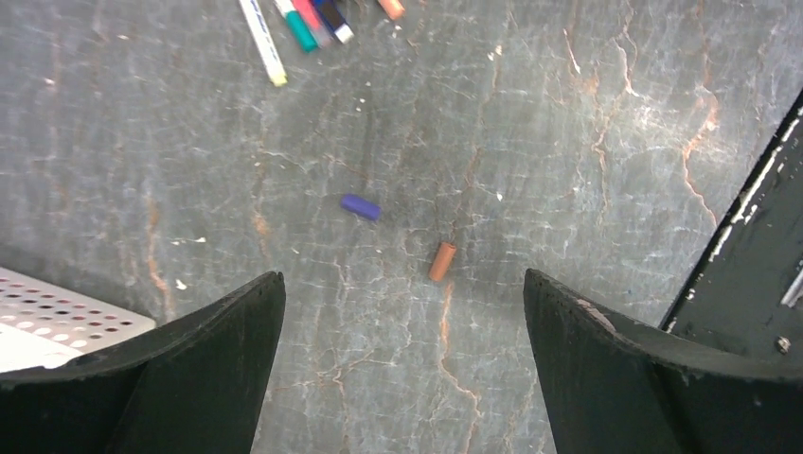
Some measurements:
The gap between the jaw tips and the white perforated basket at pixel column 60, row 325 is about 32.2 cm.
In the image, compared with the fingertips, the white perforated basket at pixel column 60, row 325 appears lower.
